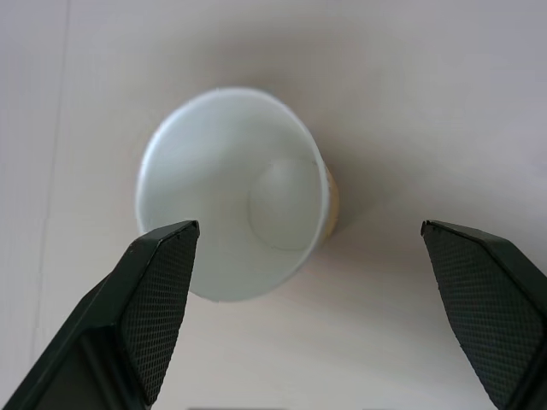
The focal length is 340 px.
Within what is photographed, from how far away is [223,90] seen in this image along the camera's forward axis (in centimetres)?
12.4

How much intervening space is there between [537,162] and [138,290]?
180mm

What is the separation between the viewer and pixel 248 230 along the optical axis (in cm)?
19.1

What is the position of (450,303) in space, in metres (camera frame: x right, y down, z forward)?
(0.046, 0.026, 0.088)

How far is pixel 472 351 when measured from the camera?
0.254 feet

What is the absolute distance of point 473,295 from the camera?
7.7 cm

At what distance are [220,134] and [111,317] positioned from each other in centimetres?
10.3

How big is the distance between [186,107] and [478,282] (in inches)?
4.33

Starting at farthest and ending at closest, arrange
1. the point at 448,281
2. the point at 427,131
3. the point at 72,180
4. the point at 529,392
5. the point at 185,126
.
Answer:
1. the point at 72,180
2. the point at 427,131
3. the point at 185,126
4. the point at 448,281
5. the point at 529,392

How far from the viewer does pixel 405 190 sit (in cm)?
17.4

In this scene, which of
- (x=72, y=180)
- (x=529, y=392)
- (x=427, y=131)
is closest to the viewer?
(x=529, y=392)

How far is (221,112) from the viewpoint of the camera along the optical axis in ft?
0.44

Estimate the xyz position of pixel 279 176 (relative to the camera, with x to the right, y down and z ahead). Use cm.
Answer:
(0.3, -1.7, 19.3)

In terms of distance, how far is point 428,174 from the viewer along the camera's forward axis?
0.17 meters

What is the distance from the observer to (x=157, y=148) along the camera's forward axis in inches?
5.24

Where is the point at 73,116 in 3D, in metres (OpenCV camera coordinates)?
(-0.167, -0.075, 0.276)

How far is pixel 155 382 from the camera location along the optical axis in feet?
0.23

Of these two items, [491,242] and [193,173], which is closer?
[491,242]

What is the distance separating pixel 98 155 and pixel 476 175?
262mm

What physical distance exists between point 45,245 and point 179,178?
218mm

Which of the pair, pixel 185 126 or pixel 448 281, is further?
pixel 185 126

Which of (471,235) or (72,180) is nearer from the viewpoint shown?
(471,235)
